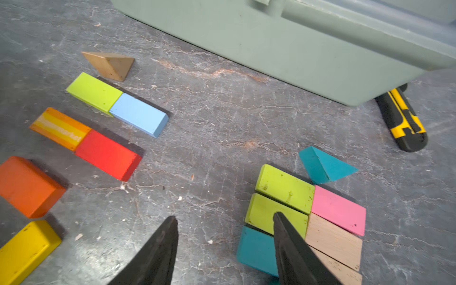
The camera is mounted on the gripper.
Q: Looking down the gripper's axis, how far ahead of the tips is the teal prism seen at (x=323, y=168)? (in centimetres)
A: 8.0 cm
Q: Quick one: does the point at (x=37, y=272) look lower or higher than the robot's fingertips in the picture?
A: Lower
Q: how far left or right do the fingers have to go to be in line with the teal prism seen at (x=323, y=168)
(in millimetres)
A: Right by 107 mm
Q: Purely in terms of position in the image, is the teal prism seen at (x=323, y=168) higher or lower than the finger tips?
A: Higher
